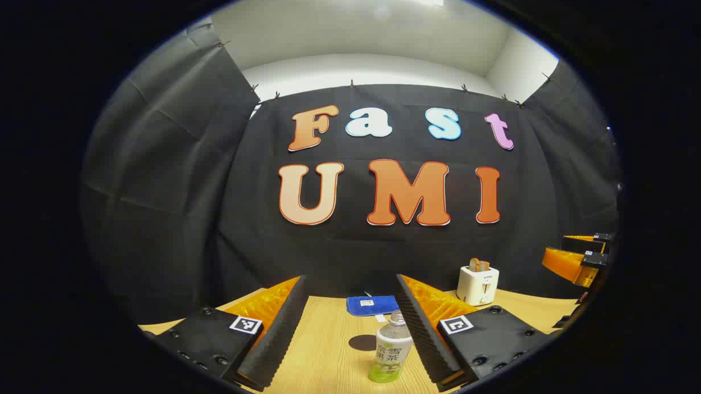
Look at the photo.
<question>Measured from the camera, is point (448, 227) farther than point (395, 125)?</question>
<answer>nope</answer>
<question>How much more distant than point (428, 319) is point (277, 169), in centimetres?</question>
<answer>Point (277, 169) is farther by 77.3 centimetres.</answer>
<question>Tell me how far into the scene point (327, 153) sits, measured from the camera. Measure in centimetres.</question>
<answer>Roughly 83.4 centimetres.</answer>
<question>Tell which is farther away: point (467, 104) or point (361, 326).</question>
<answer>Point (467, 104), by depth.</answer>
